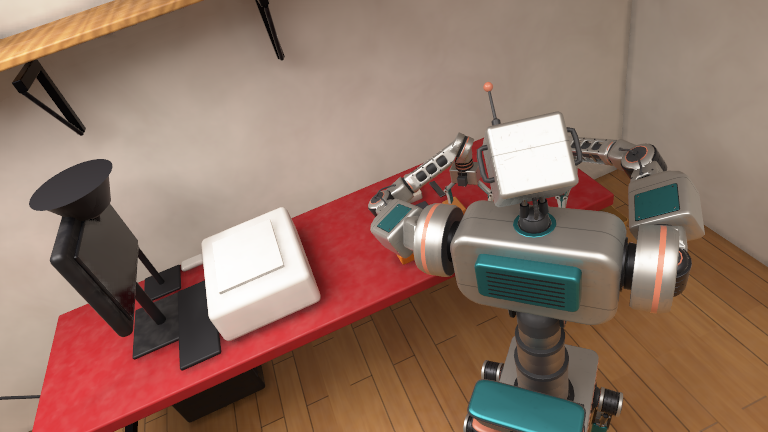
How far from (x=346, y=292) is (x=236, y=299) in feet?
1.366

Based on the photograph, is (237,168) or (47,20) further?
(237,168)

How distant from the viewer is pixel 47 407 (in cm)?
188.7

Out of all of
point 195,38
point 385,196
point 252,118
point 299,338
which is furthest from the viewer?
point 252,118

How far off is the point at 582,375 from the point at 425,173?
2.861 feet

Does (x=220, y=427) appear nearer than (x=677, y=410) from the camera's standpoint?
No

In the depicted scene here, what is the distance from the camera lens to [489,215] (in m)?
1.284

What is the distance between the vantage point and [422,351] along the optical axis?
2582 millimetres

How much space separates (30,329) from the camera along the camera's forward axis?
2.451 metres

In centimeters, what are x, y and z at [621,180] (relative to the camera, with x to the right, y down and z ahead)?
(151.8, -22.7, 319.5)

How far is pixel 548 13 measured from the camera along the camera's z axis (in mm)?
2479

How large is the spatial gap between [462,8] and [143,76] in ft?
4.660

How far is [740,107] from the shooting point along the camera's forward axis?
2.263 m

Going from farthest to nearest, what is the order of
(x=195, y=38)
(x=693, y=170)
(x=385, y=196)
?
(x=693, y=170) > (x=195, y=38) > (x=385, y=196)

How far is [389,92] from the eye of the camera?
7.930 ft

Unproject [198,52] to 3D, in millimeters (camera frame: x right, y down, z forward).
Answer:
(-752, -663, 2027)

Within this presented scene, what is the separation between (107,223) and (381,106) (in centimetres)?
130.1

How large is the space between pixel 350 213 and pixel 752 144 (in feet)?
6.128

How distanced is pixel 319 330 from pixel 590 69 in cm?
205.6

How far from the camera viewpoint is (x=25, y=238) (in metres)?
2.199

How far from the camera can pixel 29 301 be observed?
236.8 cm

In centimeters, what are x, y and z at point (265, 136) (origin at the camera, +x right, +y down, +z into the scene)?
(-55.1, -36.9, 232.3)
